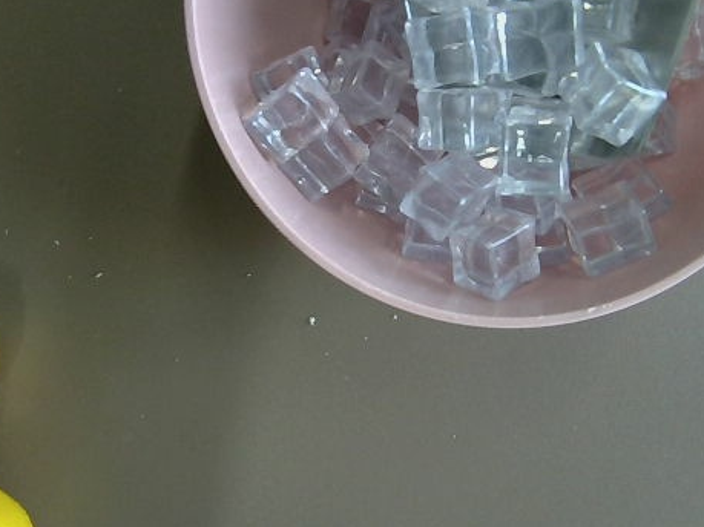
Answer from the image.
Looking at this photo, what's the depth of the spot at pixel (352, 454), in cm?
33.4 cm
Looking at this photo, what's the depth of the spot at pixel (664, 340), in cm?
33.0 cm
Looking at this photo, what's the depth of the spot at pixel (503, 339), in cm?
32.8 cm
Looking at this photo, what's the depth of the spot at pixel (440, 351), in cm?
32.8 cm
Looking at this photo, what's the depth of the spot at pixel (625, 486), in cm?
33.9 cm
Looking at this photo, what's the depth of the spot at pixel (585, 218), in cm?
24.9 cm
